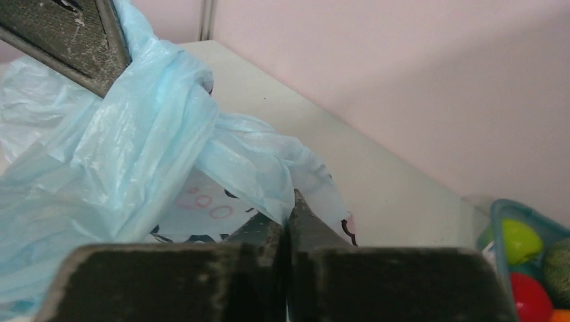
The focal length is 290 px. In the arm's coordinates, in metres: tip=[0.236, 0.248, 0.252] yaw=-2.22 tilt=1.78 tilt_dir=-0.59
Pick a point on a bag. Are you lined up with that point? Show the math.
Bag: pixel (125, 159)
Going straight down, the gripper lands at: (286, 195)
Error right in the image ≈ -0.065 m
Error up in the image ≈ -0.030 m (measured parallel to the ground, though from here the point appears above the landing spot)
Image right, in the arm's axes = (cos(yaw), sin(yaw)) = (cos(-2.22), sin(-2.22)) = (-0.605, -0.797)
Image up, in the arm's axes = (-sin(yaw), cos(yaw)) = (0.797, -0.605)
Move = error right × image right + error up × image up = -0.065 × (-0.605, -0.797) + (-0.030) × (0.797, -0.605) = (0.015, 0.070) m
Target = tip + move = (0.236, 0.248) + (0.015, 0.070) = (0.251, 0.318) m
Distance to move = √(0.015² + 0.070²) = 0.072 m
Lined up (within 0.02 m)? 0.072 ≥ 0.02, so no
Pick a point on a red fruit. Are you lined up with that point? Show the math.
Red fruit: pixel (533, 302)
Going straight down, the gripper lands at: (286, 195)
Error right in the image ≈ 0.382 m
Error up in the image ≈ 0.075 m (measured parallel to the ground, though from here the point appears below the landing spot)
Image right, in the arm's axes = (cos(yaw), sin(yaw)) = (cos(-2.22), sin(-2.22)) = (-0.605, -0.797)
Image up, in the arm's axes = (-sin(yaw), cos(yaw)) = (0.797, -0.605)
Move = error right × image right + error up × image up = 0.382 × (-0.605, -0.797) + 0.075 × (0.797, -0.605) = (-0.171, -0.350) m
Target = tip + move = (0.236, 0.248) + (-0.171, -0.350) = (0.065, -0.102) m
Distance to move = √((-0.171)² + (-0.350)²) = 0.390 m
Lined up (within 0.02 m)? 0.390 ≥ 0.02, so no
